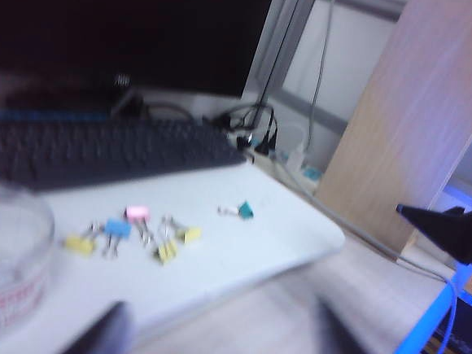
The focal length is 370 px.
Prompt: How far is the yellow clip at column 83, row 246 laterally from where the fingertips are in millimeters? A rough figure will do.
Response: 159 mm to the left

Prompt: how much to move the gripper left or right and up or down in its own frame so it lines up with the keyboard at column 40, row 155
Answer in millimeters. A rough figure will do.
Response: 244 mm to the left, 125 mm down

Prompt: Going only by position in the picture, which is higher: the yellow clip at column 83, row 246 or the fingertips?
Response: the yellow clip at column 83, row 246

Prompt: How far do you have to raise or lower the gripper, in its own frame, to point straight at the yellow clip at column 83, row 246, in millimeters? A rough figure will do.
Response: 166 mm down

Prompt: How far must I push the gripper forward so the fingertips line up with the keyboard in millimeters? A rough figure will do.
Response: 312 mm

